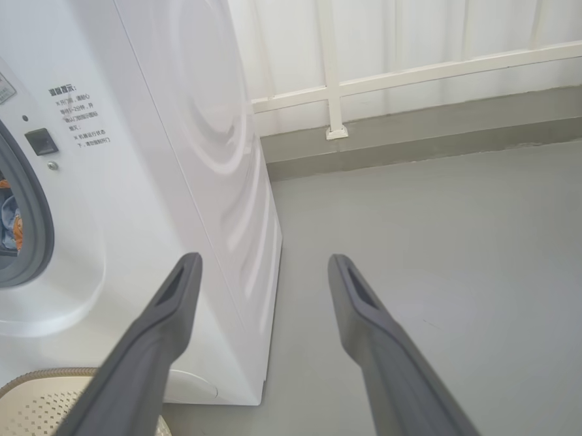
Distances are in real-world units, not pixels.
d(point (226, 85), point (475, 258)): 611mm
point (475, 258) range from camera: 716mm
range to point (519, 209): 828mm
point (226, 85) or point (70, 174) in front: point (70, 174)
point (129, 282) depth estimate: 330mm
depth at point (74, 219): 308mm
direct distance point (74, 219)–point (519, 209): 933mm
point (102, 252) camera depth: 310mm
